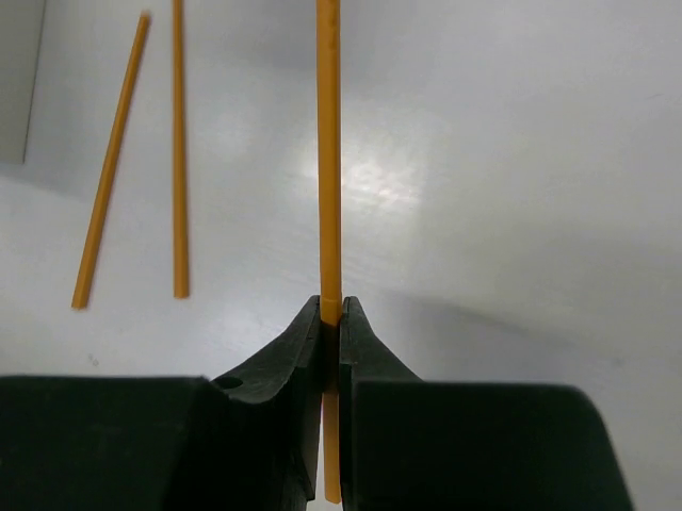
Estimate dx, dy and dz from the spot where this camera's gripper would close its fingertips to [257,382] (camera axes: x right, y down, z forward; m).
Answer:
(-0.011, 0.004, -0.076)

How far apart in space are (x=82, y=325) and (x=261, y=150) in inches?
6.59

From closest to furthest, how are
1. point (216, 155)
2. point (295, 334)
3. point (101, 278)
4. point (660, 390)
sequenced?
point (295, 334)
point (660, 390)
point (216, 155)
point (101, 278)

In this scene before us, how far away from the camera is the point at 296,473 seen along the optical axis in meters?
0.068

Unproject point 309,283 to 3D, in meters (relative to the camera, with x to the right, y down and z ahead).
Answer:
(-0.022, 0.017, 0.230)

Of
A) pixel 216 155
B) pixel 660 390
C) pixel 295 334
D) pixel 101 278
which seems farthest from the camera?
pixel 101 278

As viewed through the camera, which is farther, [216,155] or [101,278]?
[101,278]

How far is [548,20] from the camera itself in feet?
0.633

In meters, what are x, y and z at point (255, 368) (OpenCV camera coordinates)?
(-0.019, 0.023, 0.082)

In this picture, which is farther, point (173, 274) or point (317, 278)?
point (173, 274)

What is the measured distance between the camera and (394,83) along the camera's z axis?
21.2cm

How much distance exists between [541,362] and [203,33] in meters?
0.254

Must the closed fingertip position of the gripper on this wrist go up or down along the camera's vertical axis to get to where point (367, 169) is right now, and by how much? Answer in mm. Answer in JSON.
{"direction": "up", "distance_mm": 62}

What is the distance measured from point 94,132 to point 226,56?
9.9 centimetres

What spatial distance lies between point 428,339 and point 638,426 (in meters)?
0.105

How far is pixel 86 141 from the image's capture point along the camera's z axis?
0.850 feet

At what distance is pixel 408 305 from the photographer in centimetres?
21.8

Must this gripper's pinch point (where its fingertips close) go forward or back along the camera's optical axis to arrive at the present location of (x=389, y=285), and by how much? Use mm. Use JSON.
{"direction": "forward", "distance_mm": 70}

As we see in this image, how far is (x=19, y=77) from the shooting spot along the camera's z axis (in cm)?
26.7

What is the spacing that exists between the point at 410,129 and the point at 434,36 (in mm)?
46

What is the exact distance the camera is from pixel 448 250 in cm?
21.1

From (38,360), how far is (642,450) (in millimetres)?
361

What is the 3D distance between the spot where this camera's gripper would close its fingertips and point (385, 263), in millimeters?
75

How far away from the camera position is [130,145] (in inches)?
9.91

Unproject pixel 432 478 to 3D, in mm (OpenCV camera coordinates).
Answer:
(6, 16, 29)

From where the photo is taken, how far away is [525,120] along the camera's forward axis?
0.651ft

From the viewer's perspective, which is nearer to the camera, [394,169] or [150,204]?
[394,169]
